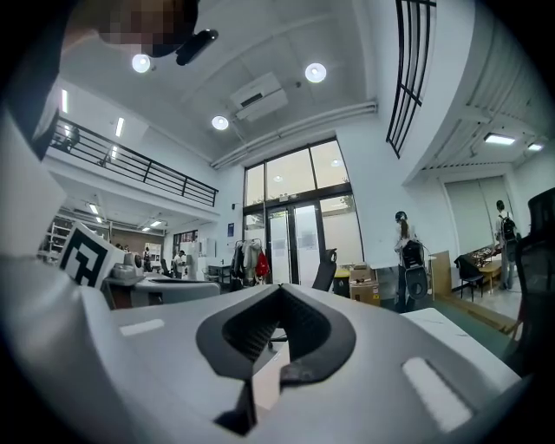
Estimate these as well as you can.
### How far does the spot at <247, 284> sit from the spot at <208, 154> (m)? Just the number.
4.797

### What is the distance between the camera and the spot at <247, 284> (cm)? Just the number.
358.6

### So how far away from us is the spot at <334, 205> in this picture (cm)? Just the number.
308.6

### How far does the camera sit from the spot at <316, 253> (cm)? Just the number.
305.0

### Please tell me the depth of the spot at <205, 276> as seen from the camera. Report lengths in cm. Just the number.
347.1

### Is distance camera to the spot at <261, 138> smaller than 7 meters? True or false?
true

